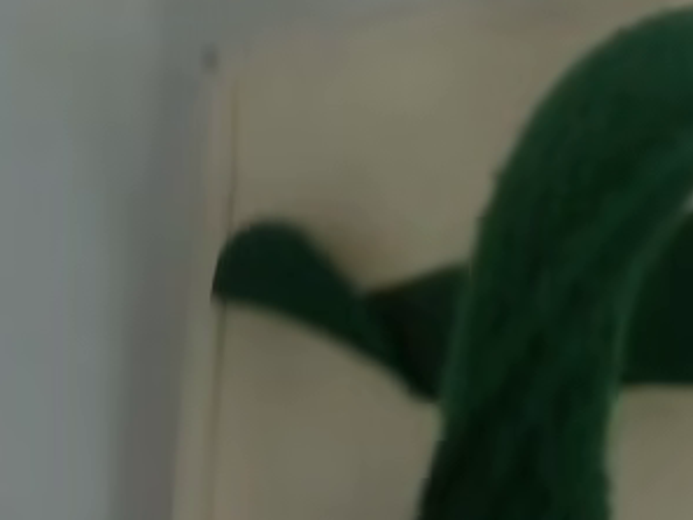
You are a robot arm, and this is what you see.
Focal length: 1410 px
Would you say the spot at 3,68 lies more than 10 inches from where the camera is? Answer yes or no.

yes

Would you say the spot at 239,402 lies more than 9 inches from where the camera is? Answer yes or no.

yes

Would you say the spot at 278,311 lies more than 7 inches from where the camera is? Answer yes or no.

yes

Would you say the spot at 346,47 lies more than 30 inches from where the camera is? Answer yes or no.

no

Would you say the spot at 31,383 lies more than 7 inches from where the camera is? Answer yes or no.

yes

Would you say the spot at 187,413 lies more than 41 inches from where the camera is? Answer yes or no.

no

